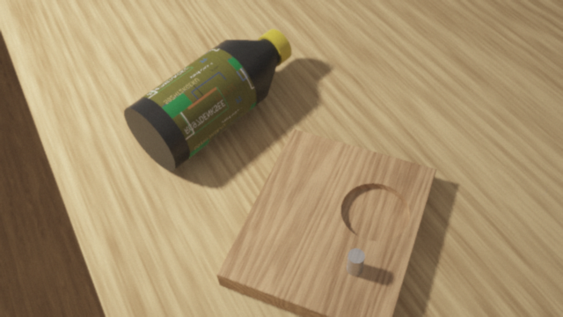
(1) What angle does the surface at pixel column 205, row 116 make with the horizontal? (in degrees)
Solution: 62
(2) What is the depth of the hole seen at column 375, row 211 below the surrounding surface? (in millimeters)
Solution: 6
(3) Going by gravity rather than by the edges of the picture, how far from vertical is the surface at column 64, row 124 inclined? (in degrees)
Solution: 90
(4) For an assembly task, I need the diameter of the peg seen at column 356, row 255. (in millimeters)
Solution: 11
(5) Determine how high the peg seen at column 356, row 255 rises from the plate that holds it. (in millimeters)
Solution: 18
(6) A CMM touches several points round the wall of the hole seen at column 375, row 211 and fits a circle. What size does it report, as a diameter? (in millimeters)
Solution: 49
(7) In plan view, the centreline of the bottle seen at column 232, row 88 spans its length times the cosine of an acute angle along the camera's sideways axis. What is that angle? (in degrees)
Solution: 47
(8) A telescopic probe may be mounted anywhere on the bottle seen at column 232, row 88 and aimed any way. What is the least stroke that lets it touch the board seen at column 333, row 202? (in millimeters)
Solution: 40
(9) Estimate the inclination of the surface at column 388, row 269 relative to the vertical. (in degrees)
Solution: 90
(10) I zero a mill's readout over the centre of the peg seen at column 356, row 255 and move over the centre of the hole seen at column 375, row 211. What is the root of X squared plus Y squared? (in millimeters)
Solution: 48
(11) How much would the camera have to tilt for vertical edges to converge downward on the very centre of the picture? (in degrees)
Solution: 38
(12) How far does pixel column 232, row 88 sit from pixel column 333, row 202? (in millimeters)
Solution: 120
